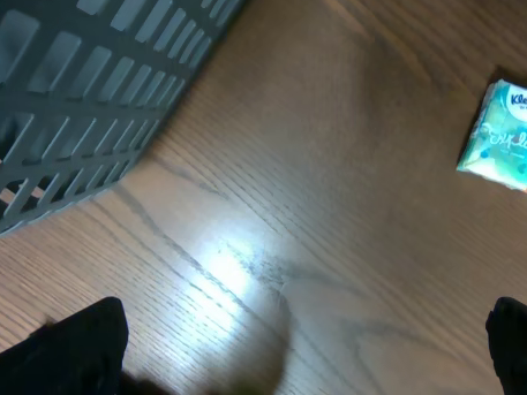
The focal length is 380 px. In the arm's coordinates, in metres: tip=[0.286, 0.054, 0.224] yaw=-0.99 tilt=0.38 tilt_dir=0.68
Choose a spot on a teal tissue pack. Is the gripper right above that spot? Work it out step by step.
Teal tissue pack: at (520, 113)
Where the gripper would land: (312, 206)
Offset right in the image ≈ 0.158 m
Offset up in the image ≈ 0.078 m
Image right, in the arm's axes = (cos(yaw), sin(yaw)) = (cos(-0.99), sin(-0.99)) = (0.549, -0.836)
Image up, in the arm's axes = (-sin(yaw), cos(yaw)) = (0.836, 0.549)
Move = offset right · image right + offset up · image up = 0.158 · (0.549, -0.836) + 0.078 · (0.836, 0.549) = (0.152, -0.089) m
Target = tip + move = (0.286, 0.054) + (0.152, -0.089) = (0.438, -0.035) m
Length of the move = √(0.152² + (-0.089)²) = 0.176 m
Lined up (within 0.02 m)? 0.176 ≥ 0.02, so no
